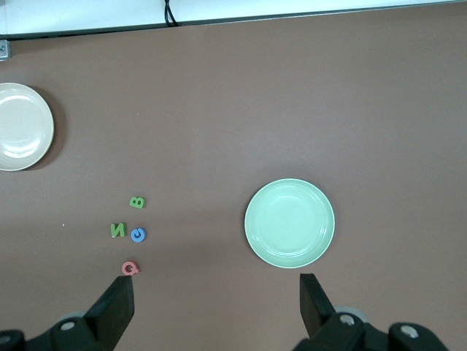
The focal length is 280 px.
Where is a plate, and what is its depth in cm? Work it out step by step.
Pixel: (289, 216)
Edges: (244, 223), (334, 223)
Apparent size = 334 - 244 = 90 px
Real size ≈ 19.9 cm
Depth = focal length × real size / apparent size = 280 × 19.9 / 90 = 61.9 cm
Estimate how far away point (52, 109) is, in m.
0.652
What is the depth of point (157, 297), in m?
0.652
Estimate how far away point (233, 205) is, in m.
0.647
